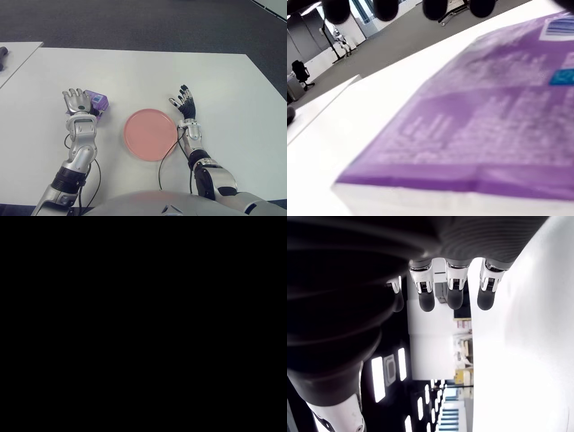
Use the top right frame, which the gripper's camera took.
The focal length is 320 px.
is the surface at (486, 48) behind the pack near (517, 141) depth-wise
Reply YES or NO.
YES
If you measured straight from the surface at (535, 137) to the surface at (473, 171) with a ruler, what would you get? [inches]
0.6 in
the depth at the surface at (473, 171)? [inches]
2.7 in
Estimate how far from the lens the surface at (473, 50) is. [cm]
13.8 cm
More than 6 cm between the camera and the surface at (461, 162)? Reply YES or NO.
YES
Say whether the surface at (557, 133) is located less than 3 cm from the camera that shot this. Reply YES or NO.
NO
